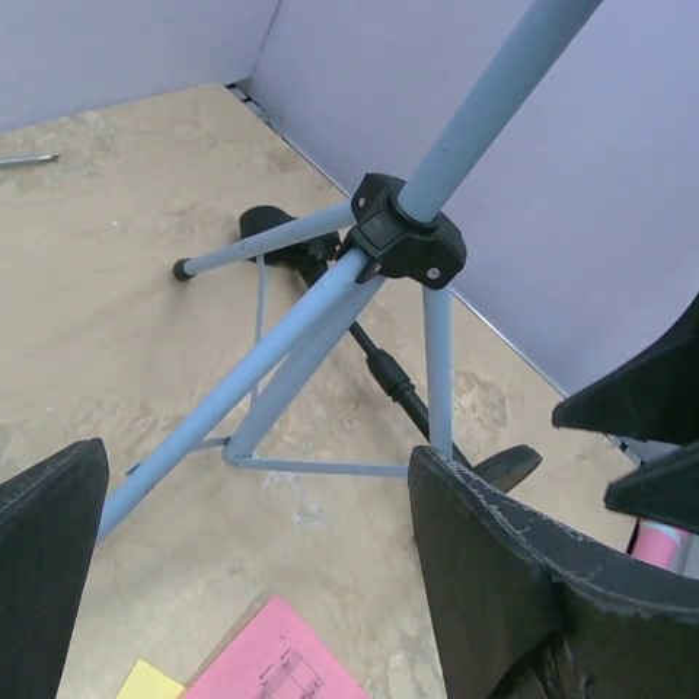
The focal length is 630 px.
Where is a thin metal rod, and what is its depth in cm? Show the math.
Location: (482, 109)
Edge pixels: (475, 85), (513, 114)
Size in pixels = sqrt((513 - 475)^2 + (114 - 85)^2) = 48 px
Real size: about 1.8 cm
Distance = focal length * real size / size in pixels = 630 * 1.8 / 48 = 23.6 cm
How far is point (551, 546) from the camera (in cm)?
8.5
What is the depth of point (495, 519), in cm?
9.6
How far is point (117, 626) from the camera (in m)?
0.39
